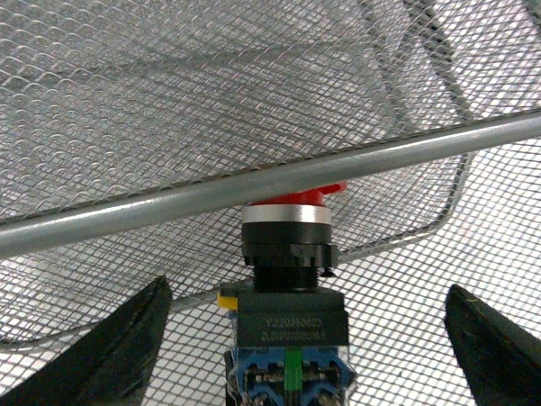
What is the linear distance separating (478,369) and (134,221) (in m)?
0.090

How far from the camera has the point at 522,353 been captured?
2.87 inches

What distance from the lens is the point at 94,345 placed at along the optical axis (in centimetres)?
7.2

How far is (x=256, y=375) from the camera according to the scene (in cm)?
10.1

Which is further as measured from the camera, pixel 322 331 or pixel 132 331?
pixel 322 331

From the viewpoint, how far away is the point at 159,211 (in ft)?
0.287

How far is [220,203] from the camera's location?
0.291 feet

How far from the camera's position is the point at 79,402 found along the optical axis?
0.062 metres

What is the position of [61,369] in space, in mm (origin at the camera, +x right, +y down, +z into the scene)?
(-39, 31, 66)

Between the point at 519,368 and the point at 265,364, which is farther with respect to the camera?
the point at 265,364

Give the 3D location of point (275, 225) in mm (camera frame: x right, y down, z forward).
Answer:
(2, 7, 111)

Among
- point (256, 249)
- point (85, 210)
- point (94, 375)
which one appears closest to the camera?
point (94, 375)

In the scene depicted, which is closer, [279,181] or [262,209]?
[279,181]

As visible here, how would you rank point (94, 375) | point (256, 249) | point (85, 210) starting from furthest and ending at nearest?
point (256, 249) > point (85, 210) > point (94, 375)

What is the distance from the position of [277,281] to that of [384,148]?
0.166 feet

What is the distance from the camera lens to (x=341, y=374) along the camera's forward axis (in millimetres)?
103

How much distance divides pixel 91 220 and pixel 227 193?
3.3 cm

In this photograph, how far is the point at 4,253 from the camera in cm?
8.4

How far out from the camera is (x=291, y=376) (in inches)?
3.96

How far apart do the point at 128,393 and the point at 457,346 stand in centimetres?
8.2

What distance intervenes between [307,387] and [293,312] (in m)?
0.021

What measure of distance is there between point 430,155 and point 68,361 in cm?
9.2

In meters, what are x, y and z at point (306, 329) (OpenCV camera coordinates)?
(0.010, 0.036, 0.102)
